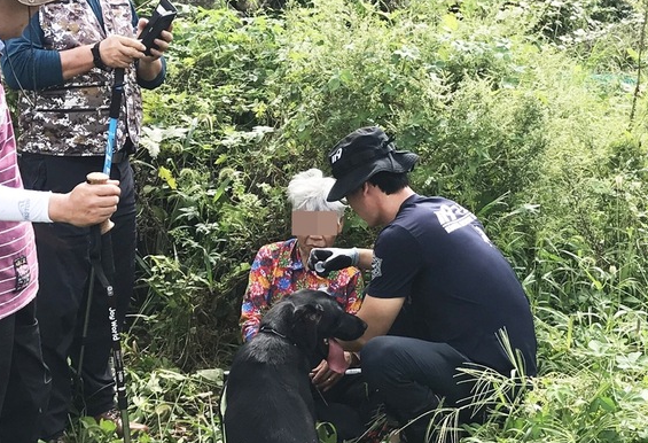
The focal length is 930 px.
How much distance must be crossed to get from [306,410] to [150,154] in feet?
5.41

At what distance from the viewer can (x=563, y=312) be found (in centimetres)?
400

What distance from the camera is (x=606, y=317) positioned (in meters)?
3.76

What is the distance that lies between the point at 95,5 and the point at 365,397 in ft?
5.81

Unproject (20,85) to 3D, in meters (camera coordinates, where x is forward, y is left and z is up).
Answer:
(3.07, 1.01, 0.45)

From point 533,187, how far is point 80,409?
2145mm

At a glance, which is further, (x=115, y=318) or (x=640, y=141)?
(x=640, y=141)

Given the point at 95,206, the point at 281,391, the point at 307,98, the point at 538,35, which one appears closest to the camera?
the point at 95,206

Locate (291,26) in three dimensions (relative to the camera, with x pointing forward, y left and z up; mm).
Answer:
(5267, 183, 1112)

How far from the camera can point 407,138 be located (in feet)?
13.8

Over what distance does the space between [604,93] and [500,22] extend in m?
0.76

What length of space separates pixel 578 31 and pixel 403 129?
7.66 feet

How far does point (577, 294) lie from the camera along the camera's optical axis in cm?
403

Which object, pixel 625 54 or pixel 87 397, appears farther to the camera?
pixel 625 54

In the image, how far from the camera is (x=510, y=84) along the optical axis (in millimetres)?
4379

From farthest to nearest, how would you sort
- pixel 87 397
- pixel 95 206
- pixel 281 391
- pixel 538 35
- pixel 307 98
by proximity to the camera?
pixel 538 35, pixel 307 98, pixel 87 397, pixel 281 391, pixel 95 206

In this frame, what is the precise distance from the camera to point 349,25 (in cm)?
506

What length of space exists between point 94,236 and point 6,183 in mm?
326

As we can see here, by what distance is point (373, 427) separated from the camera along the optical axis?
351 cm

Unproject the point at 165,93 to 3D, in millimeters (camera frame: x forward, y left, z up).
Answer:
(4868, 832, 673)

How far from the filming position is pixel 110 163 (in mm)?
2905

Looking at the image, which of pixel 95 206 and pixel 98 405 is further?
pixel 98 405

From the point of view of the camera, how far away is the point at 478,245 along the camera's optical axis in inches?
128
